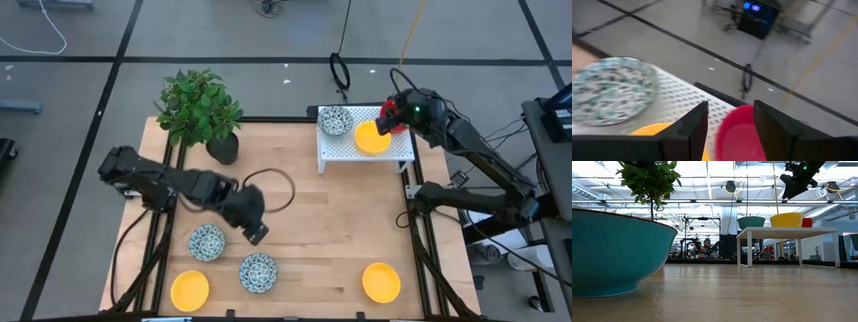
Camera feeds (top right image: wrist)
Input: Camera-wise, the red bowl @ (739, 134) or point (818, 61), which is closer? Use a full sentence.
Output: For the red bowl @ (739, 134) versus point (818, 61), closer to the camera is the red bowl @ (739, 134).
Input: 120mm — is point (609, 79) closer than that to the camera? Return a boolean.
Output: false
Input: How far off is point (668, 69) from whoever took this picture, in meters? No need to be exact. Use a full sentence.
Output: Point (668, 69) appears at a camera distance of 1.53m.
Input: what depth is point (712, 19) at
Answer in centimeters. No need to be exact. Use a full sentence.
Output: Point (712, 19) is at a depth of 231cm.
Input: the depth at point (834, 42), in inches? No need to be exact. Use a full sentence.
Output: Along the camera's viewing axis, point (834, 42) is 100in out.
